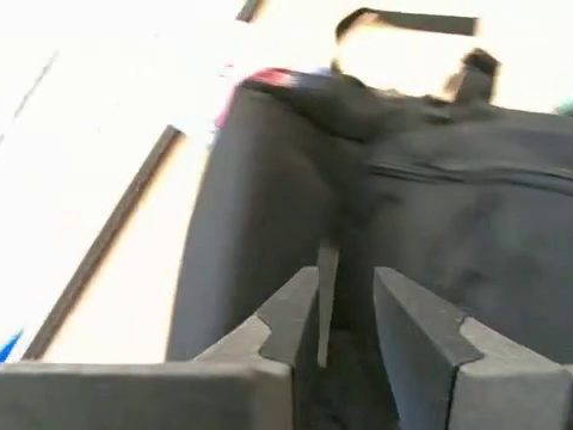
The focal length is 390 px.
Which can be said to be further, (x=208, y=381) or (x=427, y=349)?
(x=427, y=349)

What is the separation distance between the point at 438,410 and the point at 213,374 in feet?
0.159

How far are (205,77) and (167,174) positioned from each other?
0.138 m

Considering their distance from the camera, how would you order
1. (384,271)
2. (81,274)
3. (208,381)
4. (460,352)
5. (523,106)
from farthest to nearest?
(81,274)
(523,106)
(384,271)
(460,352)
(208,381)

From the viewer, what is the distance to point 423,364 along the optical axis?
71 mm

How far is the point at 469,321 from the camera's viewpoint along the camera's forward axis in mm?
70

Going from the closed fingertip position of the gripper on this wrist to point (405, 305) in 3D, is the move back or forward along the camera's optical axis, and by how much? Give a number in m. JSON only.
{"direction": "back", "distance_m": 0.029}

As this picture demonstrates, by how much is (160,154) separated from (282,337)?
50.1 cm

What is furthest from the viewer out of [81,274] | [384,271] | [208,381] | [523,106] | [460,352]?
[81,274]

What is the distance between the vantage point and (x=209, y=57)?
462 mm

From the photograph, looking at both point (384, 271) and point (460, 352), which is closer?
point (460, 352)

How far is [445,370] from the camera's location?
0.199 ft

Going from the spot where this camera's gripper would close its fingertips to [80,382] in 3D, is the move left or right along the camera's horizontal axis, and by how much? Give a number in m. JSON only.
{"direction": "left", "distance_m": 0.036}

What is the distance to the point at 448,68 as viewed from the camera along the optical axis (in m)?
0.437

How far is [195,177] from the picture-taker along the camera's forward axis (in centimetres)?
50.0

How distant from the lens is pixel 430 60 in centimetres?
44.6

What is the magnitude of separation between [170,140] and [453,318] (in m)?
0.503

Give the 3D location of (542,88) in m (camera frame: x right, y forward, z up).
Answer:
(0.278, 0.399, 0.137)

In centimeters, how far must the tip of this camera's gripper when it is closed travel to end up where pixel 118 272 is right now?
45.8

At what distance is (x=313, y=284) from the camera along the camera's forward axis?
0.091m

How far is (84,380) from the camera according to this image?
35mm

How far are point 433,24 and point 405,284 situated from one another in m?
0.465

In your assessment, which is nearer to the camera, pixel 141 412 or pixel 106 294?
pixel 141 412

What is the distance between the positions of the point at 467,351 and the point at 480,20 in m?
0.497

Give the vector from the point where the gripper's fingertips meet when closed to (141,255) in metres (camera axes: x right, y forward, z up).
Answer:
(-0.199, 0.389, -0.030)

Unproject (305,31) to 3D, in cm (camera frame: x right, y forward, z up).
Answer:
(2.5, 50.8, 24.1)

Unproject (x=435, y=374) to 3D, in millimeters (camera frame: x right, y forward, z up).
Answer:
(26, 65, -28)
